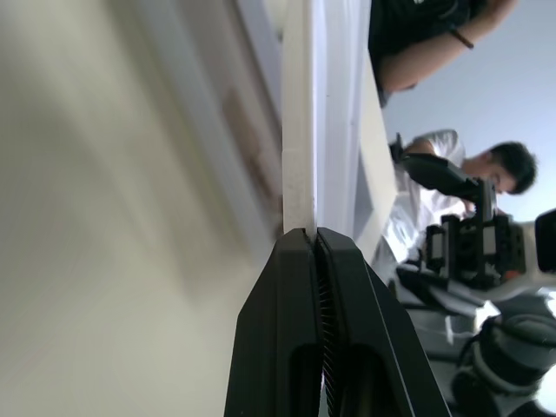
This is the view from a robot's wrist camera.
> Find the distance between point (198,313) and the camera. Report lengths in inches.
6.5 inches
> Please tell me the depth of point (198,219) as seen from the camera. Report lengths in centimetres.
16.8 centimetres
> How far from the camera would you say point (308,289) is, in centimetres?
6.6 centimetres
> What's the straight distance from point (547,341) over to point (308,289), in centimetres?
34.7 centimetres
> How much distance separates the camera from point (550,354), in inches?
11.9 inches
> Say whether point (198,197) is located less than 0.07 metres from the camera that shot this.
No
